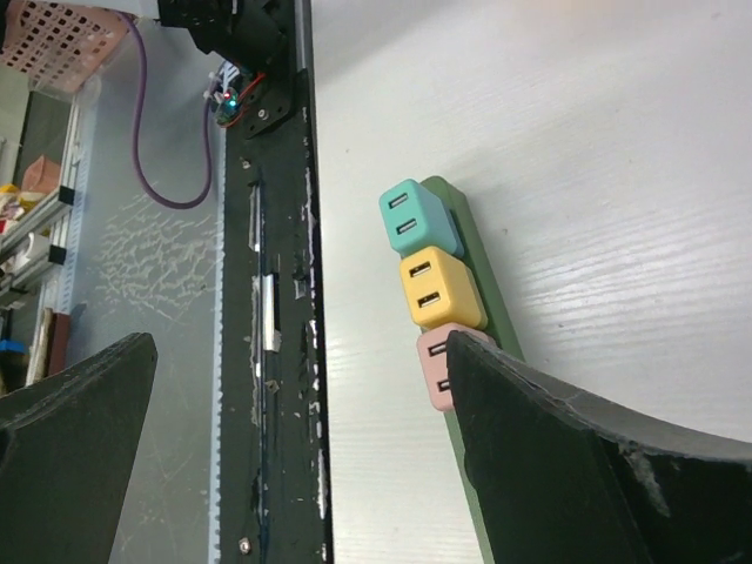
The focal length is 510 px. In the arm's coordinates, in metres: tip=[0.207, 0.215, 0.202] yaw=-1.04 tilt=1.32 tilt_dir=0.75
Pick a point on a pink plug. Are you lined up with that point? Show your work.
Pink plug: at (431, 343)
Where the gripper would land if lowered straight down: (523, 402)
Gap right in the picture ≈ -0.016 m
Gap up in the picture ≈ 0.024 m
Picture right, in the arm's axes = (cos(yaw), sin(yaw)) = (cos(-1.04), sin(-1.04)) = (0.506, -0.862)
Picture up, in the arm's axes = (-sin(yaw), cos(yaw)) = (0.862, 0.506)
Move = gap right × picture right + gap up × picture up = -0.016 × (0.506, -0.862) + 0.024 × (0.862, 0.506) = (0.013, 0.026) m
Goal = tip + move = (0.207, 0.215) + (0.013, 0.026) = (0.220, 0.241) m
Distance to move = √(0.013² + 0.026²) = 0.029 m
Lined up (within 0.02 m)? 0.029 ≥ 0.02, so no
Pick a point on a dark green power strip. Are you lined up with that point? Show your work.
Dark green power strip: at (501, 331)
Where the gripper would land if lowered straight down: (523, 402)
Gap right in the picture ≈ 0.001 m
Gap up in the picture ≈ 0.037 m
Picture right, in the arm's axes = (cos(yaw), sin(yaw)) = (cos(-1.04), sin(-1.04)) = (0.506, -0.862)
Picture up, in the arm's axes = (-sin(yaw), cos(yaw)) = (0.862, 0.506)
Move = gap right × picture right + gap up × picture up = 0.001 × (0.506, -0.862) + 0.037 × (0.862, 0.506) = (0.032, 0.018) m
Goal = tip + move = (0.207, 0.215) + (0.032, 0.018) = (0.239, 0.233) m
Distance to move = √(0.032² + 0.018²) = 0.037 m
Lined up (within 0.02 m)? 0.037 ≥ 0.02, so no
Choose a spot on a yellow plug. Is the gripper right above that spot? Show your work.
Yellow plug: at (438, 281)
Where the gripper would land if lowered straight down: (523, 402)
Gap right in the picture ≈ -0.009 m
Gap up in the picture ≈ 0.055 m
Picture right, in the arm's axes = (cos(yaw), sin(yaw)) = (cos(-1.04), sin(-1.04)) = (0.506, -0.862)
Picture up, in the arm's axes = (-sin(yaw), cos(yaw)) = (0.862, 0.506)
Move = gap right × picture right + gap up × picture up = -0.009 × (0.506, -0.862) + 0.055 × (0.862, 0.506) = (0.043, 0.036) m
Goal = tip + move = (0.207, 0.215) + (0.043, 0.036) = (0.250, 0.251) m
Distance to move = √(0.043² + 0.036²) = 0.056 m
Lined up (within 0.02 m)? 0.056 ≥ 0.02, so no
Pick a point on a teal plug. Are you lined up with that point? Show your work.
Teal plug: at (417, 220)
Where the gripper would land if lowered straight down: (523, 402)
Gap right in the picture ≈ -0.018 m
Gap up in the picture ≈ 0.092 m
Picture right, in the arm's axes = (cos(yaw), sin(yaw)) = (cos(-1.04), sin(-1.04)) = (0.506, -0.862)
Picture up, in the arm's axes = (-sin(yaw), cos(yaw)) = (0.862, 0.506)
Move = gap right × picture right + gap up × picture up = -0.018 × (0.506, -0.862) + 0.092 × (0.862, 0.506) = (0.070, 0.062) m
Goal = tip + move = (0.207, 0.215) + (0.070, 0.062) = (0.277, 0.277) m
Distance to move = √(0.070² + 0.062²) = 0.094 m
Lined up (within 0.02 m)? 0.094 ≥ 0.02, so no
